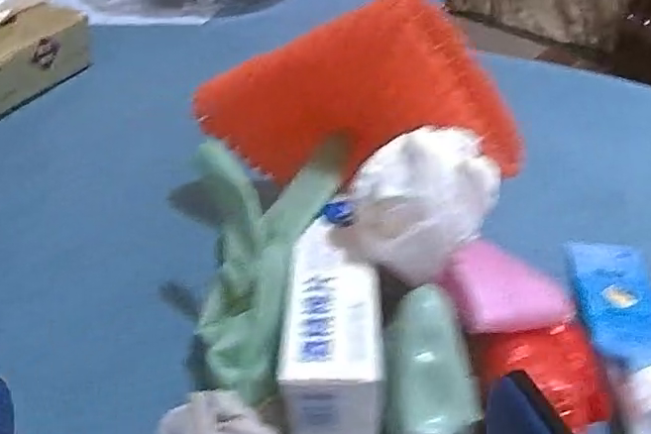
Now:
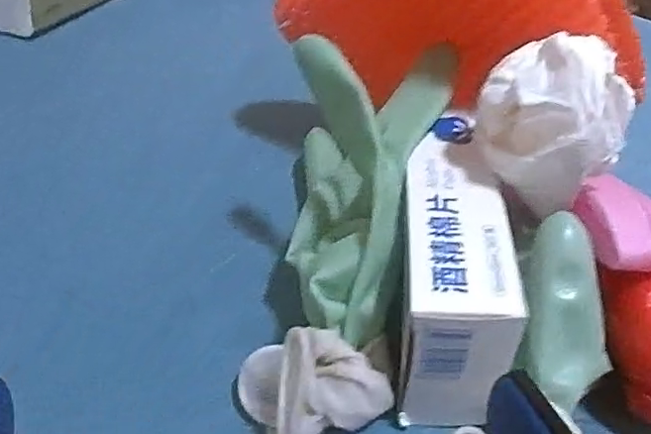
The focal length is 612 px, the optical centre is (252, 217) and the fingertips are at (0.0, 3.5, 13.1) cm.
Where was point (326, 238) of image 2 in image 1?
[230, 312]
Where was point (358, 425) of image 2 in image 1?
out of view
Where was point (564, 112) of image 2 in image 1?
[417, 202]
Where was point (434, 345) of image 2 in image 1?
[307, 405]
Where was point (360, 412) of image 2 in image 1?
out of view
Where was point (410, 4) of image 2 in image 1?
[302, 103]
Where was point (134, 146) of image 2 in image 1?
[79, 227]
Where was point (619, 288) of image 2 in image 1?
[489, 346]
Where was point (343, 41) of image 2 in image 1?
[242, 141]
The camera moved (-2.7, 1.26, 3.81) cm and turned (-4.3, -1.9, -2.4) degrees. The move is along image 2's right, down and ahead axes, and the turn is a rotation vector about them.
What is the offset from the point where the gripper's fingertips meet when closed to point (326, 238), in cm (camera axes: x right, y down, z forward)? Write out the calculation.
In image 1: (230, 312)
Lens distortion: small
Without the rotation = (230, 312) rotated by (4.3, 1.9, 2.4) degrees = (247, 265)
Shift in x = 247 - 326 = -79 px
Pixels from centre = 247 - 252 = -5 px
Depth = (focal length * move right - pixels from centre * move ahead) / shift = (612 * (-2.7) - (-5) * 3.81) / (-79) = (-1652.4 - (-19.05)) / (-79) = -1633.35 / (-79) = 20.7 cm
Right of the camera = (x - centre x) * depth / focal length = (326 - 252) * 20.7 / 612 = 2.5 cm
Down from the camera = (y - centre y) * depth / focal length = (238 - 217) * 20.7 / 612 = 0.7 cm
From the fingertips = (right, down, depth) - fingertips = (2.5, 0.7, 20.7) - (0.0, 3.5, 13.1) = (2.5, -2.8, 7.6) cm
If I closed now, would that point be between the fingertips? no
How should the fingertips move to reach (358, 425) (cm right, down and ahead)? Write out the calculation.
In image 1: out of view, so can't triangulate
Depth ~ 17.5 cm
Right of the camera ~ 3.2 cm
Down from the camera ~ 6.3 cm
From the fingertips = (right, down, depth) - fingertips = (3.2, 6.3, 17.5) - (0.0, 3.5, 13.1) = (3.2, 2.8, 4.4) cm
If I closed now, would that point be between the fingertips? no
